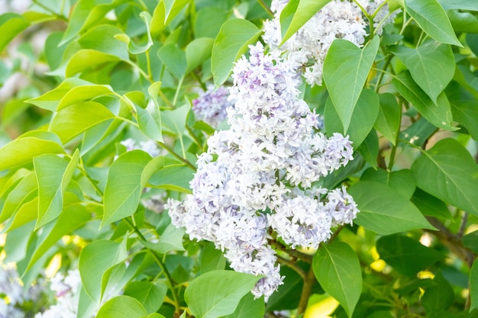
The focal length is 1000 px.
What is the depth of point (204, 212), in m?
0.807
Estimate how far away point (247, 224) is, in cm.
79.2
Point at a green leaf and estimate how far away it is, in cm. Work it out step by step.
Location: (347, 75)
Opposite edges: (343, 132), (353, 44)
Apparent size = sqrt((353 - 343)^2 + (132 - 44)^2) = 89 px
Actual size: about 6.8 cm
Depth = focal length * actual size / apparent size = 1000 * 6.8 / 89 = 76.4 cm
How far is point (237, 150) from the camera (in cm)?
79.3
